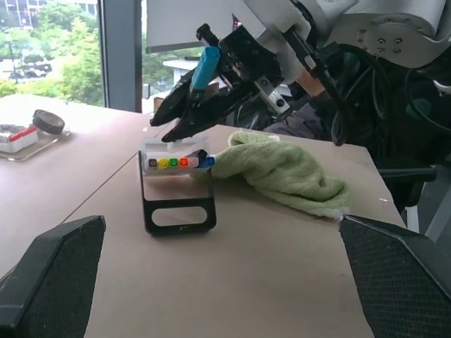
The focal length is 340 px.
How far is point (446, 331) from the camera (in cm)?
6.0
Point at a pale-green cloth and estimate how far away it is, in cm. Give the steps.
Position in the image: (282, 170)
Edge pixels: (226, 149), (349, 198)
Size in pixels = sqrt((349 - 226)^2 + (198 - 149)^2) = 132 px
True size ≈ 16.2 cm
Distance = focal length * true size / size in pixels = 340 * 16.2 / 132 = 41.7 cm
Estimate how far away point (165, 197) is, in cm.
40.9
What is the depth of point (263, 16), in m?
0.264
